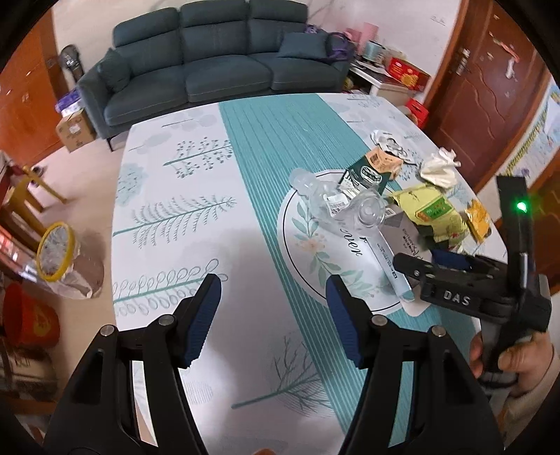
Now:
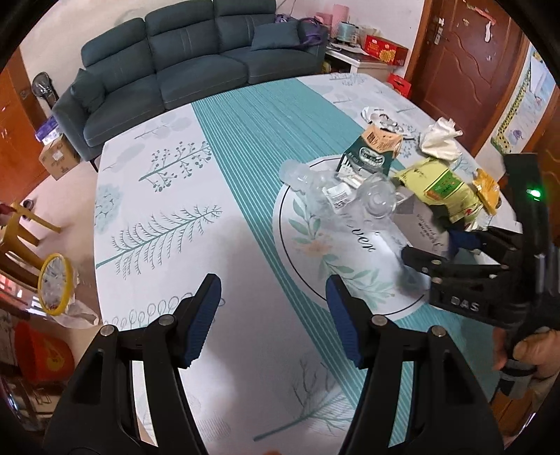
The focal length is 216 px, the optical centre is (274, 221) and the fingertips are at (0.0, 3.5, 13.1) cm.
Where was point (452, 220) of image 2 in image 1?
[436, 240]
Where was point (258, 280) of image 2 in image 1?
[259, 265]
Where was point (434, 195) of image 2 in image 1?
[424, 217]
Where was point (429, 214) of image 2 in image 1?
[415, 232]
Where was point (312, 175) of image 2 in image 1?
[317, 183]
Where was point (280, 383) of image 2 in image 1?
[264, 359]
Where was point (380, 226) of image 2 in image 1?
[368, 234]
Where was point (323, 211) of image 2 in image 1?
[322, 214]
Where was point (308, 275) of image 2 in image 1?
[302, 268]
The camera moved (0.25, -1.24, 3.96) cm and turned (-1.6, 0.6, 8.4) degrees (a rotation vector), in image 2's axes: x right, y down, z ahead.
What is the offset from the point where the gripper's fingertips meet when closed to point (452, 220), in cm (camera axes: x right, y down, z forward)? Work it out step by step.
Same point in image 1: (436, 240)
Lens distortion: too large to triangulate
Depth ≈ 20.1 cm
Right of the camera ≈ 22.2 cm
Down from the camera ≈ 0.0 cm
From the fingertips = (right, down, depth) − fingertips = (22.2, 0.0, 20.1) − (0.0, 3.5, 13.1) = (22.2, -3.5, 7.0) cm
Would closing now pinch that exact spot? no
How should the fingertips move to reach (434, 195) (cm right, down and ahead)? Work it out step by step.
Same point in image 1: (424, 217)
Lens distortion: too large to triangulate
Depth ≈ 24.2 cm
Right of the camera ≈ 22.6 cm
Down from the camera ≈ -3.6 cm
From the fingertips = (right, down, depth) − fingertips = (22.6, -3.6, 24.2) − (0.0, 3.5, 13.1) = (22.6, -7.1, 11.1) cm
Would closing now pinch that exact spot? no
